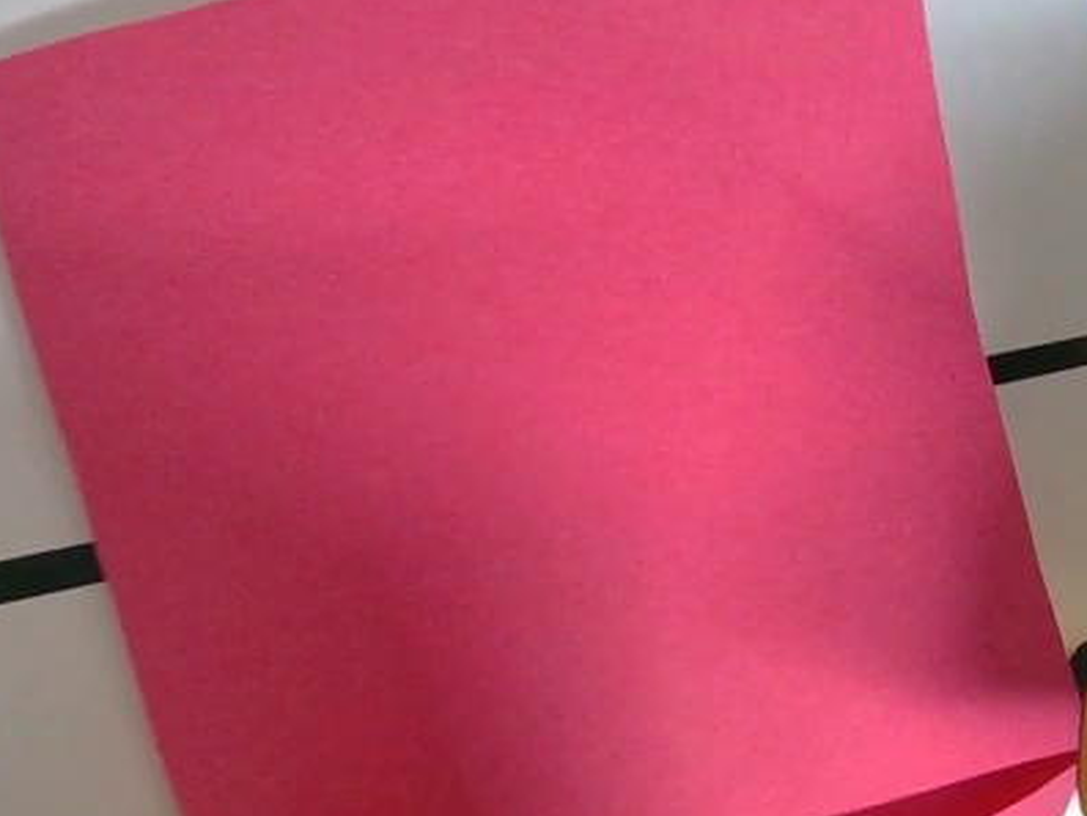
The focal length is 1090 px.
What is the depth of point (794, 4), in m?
0.125
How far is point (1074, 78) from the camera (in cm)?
14.8
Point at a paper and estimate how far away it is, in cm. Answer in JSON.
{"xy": [498, 309], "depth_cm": 11.6}
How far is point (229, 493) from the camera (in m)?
0.108
